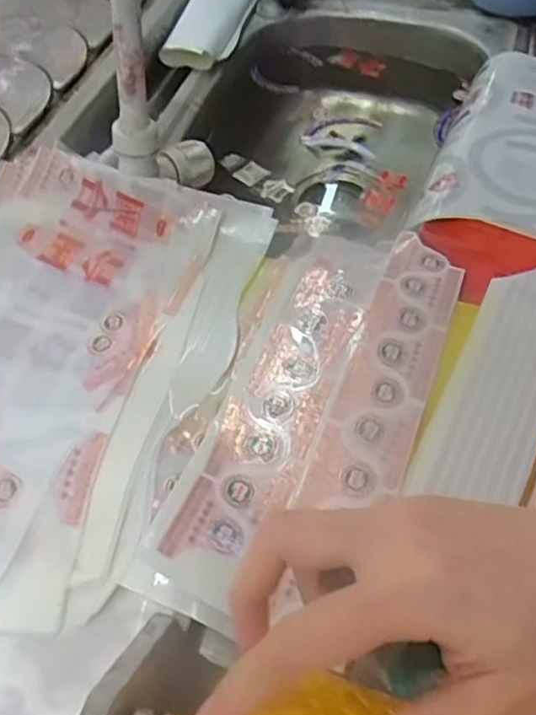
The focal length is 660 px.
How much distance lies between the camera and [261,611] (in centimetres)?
25.4

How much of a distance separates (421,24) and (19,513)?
718mm

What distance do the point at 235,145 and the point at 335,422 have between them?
0.464 meters

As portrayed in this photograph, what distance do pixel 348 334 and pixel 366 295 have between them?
0.041 meters

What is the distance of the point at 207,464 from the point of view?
16.63 inches

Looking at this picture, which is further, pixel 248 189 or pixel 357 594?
pixel 248 189

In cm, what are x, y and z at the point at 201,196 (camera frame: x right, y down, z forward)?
(-5.2, -12.6, 51.5)

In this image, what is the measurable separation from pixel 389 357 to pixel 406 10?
1.811 ft

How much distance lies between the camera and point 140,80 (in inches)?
18.80

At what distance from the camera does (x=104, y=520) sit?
39.5cm

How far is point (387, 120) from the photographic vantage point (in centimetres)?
75.8

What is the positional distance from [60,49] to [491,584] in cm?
69.0

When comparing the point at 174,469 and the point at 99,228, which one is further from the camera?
the point at 99,228

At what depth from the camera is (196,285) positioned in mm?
506

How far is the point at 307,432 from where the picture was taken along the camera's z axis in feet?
1.427

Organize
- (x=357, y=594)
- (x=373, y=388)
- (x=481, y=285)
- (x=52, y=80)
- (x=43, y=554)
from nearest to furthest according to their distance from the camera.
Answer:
(x=357, y=594) < (x=43, y=554) < (x=373, y=388) < (x=481, y=285) < (x=52, y=80)

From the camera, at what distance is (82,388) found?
0.453 meters

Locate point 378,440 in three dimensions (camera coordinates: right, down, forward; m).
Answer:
(0.071, 0.053, 0.426)

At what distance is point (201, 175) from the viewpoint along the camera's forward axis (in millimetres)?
550

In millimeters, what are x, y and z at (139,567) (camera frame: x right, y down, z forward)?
(-71, 116, 377)

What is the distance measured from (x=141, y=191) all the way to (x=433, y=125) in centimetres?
39.6

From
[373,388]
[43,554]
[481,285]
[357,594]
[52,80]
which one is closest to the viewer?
[357,594]

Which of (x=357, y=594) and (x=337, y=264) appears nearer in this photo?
(x=357, y=594)
